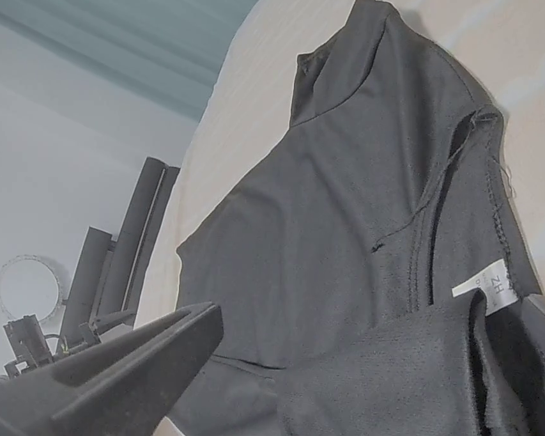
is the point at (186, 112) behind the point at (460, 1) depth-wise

yep

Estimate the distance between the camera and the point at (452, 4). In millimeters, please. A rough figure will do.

186 mm

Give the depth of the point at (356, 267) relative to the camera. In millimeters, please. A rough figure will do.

211 mm

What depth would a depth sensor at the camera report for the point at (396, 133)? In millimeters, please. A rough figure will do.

202 mm

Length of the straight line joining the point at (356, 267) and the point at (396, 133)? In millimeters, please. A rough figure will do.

92 mm

